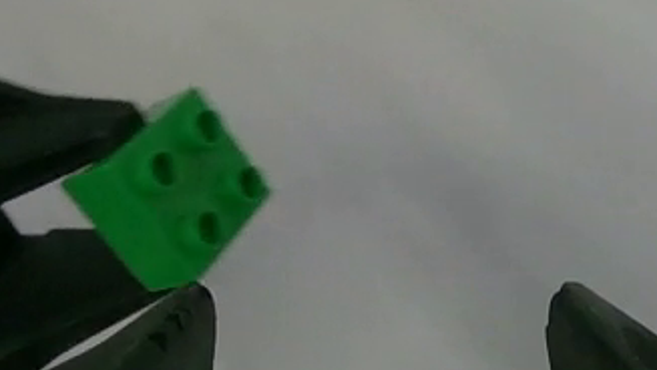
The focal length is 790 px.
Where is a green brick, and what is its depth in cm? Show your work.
Pixel: (169, 200)
Opposite edges: (108, 245), (240, 149)
Span in the image = sqrt((240 - 108)^2 + (245 - 149)^2) = 163 px
Physical span ≈ 3.8 cm
Distance from the camera = focal length * physical span / span in the image = 790 * 3.8 / 163 = 18.4 cm
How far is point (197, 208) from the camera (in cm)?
17.6
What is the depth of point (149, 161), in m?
0.17
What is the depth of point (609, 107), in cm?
38.7
